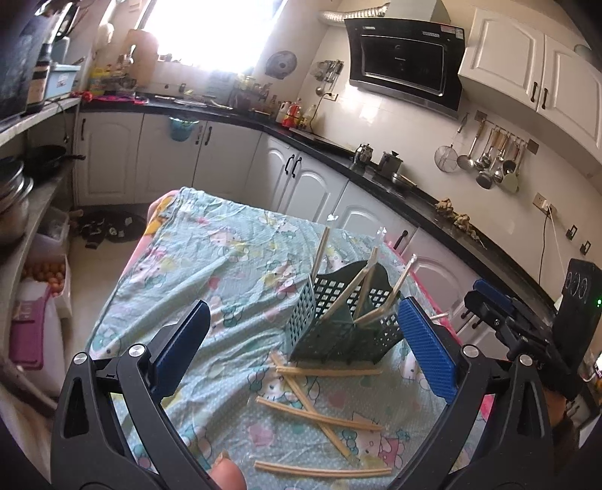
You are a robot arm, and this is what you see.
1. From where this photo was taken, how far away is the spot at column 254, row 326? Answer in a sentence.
It's roughly 34.4 centimetres from the lens.
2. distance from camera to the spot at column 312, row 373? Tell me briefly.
Around 30.4 centimetres.
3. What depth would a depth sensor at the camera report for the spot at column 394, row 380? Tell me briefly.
Somewhere near 33.6 centimetres.
